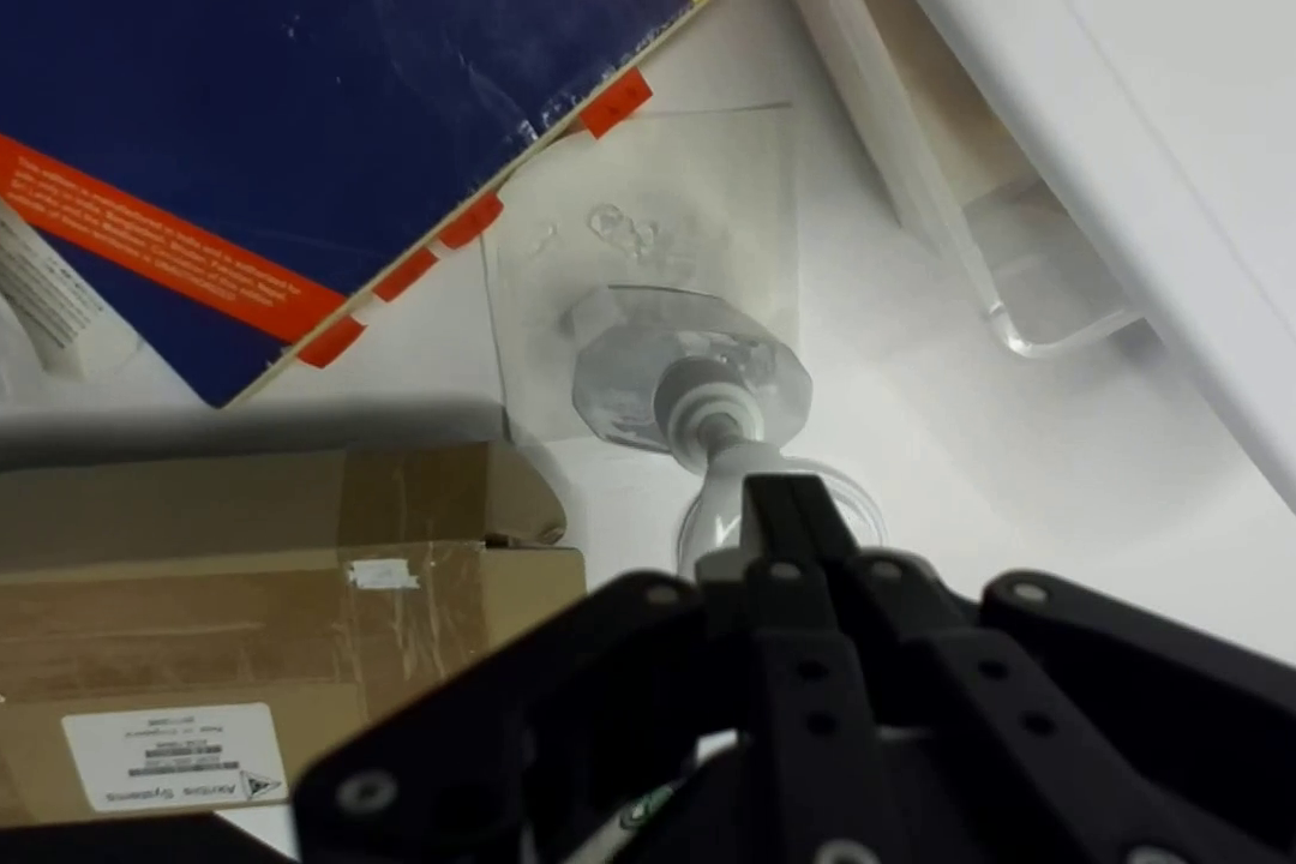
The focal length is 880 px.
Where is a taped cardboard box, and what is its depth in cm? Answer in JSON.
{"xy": [195, 612], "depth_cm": 31.8}
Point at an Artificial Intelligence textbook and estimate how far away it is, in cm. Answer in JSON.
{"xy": [301, 109], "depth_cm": 28.7}
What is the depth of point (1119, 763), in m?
0.081
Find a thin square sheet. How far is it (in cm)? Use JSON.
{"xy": [685, 157], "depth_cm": 34.3}
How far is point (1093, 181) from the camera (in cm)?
23.6
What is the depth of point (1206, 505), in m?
0.403
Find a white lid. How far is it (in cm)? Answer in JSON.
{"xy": [1261, 193], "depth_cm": 23.9}
